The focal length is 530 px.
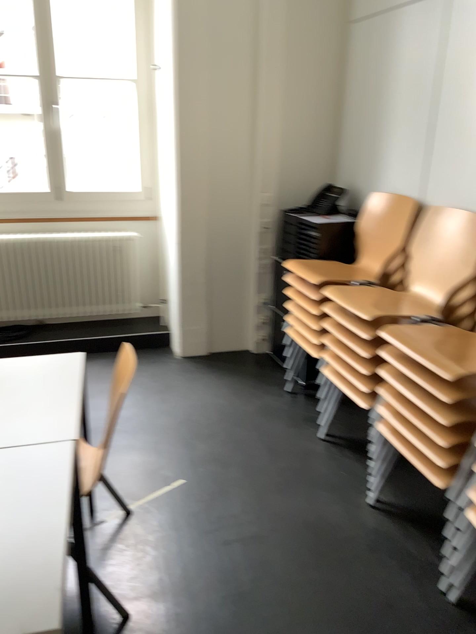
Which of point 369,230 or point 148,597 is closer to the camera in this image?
point 148,597

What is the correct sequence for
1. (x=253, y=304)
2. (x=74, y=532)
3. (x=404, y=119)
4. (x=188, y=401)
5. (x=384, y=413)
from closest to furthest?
1. (x=74, y=532)
2. (x=384, y=413)
3. (x=404, y=119)
4. (x=188, y=401)
5. (x=253, y=304)

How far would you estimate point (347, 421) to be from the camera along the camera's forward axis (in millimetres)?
2711

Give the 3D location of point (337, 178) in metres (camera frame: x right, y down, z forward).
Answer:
(0.68, -0.89, 3.58)

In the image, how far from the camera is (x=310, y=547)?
2.08 m

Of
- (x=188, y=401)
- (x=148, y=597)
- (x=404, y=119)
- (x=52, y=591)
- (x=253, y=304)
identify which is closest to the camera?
(x=52, y=591)

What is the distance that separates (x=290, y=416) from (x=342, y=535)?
0.94 metres

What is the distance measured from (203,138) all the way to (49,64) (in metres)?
1.11

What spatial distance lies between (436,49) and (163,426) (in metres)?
2.31

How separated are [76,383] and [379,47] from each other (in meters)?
2.41

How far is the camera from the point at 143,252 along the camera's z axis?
396cm

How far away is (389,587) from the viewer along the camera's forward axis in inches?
75.4

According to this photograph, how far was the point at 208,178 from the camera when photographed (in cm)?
340

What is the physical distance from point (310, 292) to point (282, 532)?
1109 mm

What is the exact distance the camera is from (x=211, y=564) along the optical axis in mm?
1981

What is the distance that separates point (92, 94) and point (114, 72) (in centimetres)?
21

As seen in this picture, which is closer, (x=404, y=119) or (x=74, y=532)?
(x=74, y=532)

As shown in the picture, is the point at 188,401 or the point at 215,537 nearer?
the point at 215,537

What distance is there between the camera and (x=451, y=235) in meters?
2.32

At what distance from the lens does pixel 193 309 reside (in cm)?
361

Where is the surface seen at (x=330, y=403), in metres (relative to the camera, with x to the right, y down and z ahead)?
(0.48, 0.49, 2.74)

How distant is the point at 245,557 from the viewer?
79.5 inches

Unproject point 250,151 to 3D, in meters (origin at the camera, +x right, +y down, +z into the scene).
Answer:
(0.08, -1.01, 3.35)
